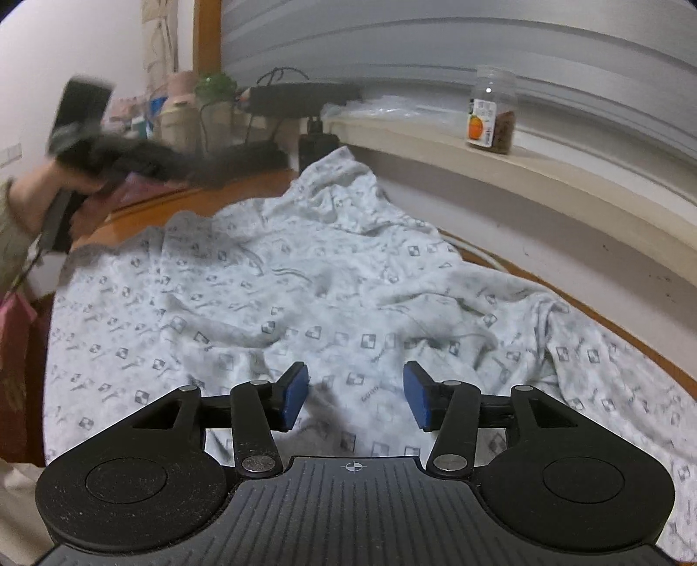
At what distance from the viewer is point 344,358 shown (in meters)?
0.19

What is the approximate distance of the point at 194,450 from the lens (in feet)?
0.18

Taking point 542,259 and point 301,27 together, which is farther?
point 301,27

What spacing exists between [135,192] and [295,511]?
0.59 meters

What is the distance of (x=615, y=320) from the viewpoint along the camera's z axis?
0.24 metres

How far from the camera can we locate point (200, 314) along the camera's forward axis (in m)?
0.22

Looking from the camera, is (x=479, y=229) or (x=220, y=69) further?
(x=220, y=69)

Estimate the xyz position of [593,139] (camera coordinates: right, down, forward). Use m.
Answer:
(0.273, -0.168, 0.268)

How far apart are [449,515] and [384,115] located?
1.571ft

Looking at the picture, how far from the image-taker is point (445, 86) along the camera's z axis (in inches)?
14.72

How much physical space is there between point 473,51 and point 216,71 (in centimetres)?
99.7

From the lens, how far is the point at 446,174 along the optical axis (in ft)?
1.18

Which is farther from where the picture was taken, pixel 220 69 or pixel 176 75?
pixel 220 69

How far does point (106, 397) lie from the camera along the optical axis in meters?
0.16

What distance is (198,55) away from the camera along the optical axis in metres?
0.85

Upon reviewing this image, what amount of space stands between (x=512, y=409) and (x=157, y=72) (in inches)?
67.80

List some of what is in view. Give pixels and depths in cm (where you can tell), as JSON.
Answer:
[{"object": "window sill", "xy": [545, 174]}, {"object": "wooden desk", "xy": [653, 349]}, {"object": "pale printed garment", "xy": [305, 287], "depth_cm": 25.4}, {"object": "jar", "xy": [492, 112], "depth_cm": 25.5}]

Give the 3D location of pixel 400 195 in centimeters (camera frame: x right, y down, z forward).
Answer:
(6.3, -12.5, 42.9)
